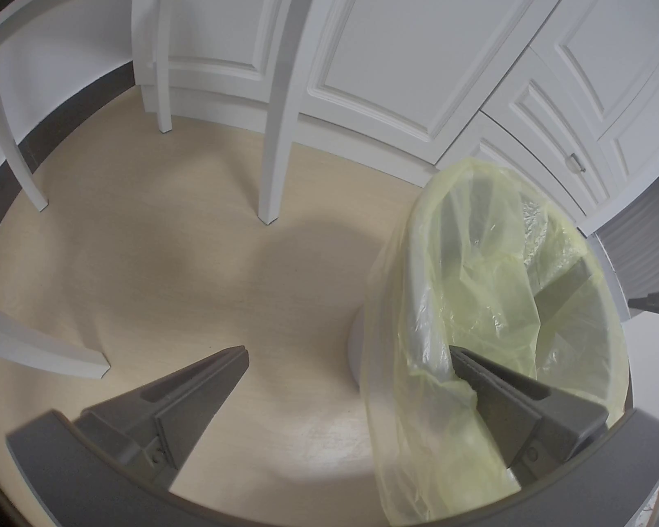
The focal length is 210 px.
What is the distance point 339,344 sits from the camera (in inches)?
11.58

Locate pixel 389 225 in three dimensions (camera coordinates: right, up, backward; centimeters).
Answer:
(13.0, 8.2, -44.1)

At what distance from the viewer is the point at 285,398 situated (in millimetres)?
242

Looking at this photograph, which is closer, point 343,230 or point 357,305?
point 357,305

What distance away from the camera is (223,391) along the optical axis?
76 millimetres

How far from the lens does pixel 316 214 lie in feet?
1.288

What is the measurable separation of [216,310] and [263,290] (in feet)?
0.232

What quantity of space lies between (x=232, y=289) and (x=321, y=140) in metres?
0.398

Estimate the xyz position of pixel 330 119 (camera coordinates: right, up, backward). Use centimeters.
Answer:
(-0.2, 31.9, -41.2)

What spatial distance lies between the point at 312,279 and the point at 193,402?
0.275 meters

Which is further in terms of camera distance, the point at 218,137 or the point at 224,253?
the point at 218,137

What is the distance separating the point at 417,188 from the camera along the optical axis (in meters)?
0.551

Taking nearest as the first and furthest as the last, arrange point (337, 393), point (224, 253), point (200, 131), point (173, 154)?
point (337, 393) → point (224, 253) → point (173, 154) → point (200, 131)

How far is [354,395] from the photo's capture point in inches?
10.48

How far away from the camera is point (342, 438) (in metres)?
0.235

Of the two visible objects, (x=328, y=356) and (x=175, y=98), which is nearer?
(x=328, y=356)

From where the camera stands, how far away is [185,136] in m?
0.383

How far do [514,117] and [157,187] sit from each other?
763 millimetres

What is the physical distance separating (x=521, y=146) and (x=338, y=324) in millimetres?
613

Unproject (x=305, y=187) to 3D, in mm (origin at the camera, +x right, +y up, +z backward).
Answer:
(-49, 155, -418)

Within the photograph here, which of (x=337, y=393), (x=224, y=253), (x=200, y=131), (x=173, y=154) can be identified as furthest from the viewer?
(x=200, y=131)

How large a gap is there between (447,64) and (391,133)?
195 mm

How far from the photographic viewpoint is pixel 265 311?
0.937 ft
